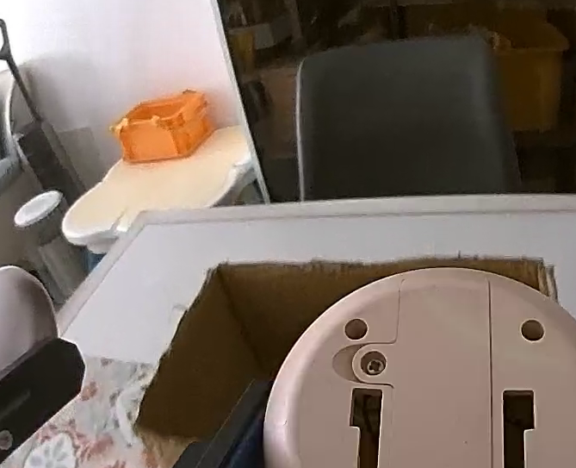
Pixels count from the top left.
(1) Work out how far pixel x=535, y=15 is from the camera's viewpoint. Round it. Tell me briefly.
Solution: Approximately 100 cm.
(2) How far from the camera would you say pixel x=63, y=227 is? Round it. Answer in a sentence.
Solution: Pixel x=63, y=227 sits about 151 cm away.
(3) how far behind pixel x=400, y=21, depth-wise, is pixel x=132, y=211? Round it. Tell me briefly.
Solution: 34 cm.
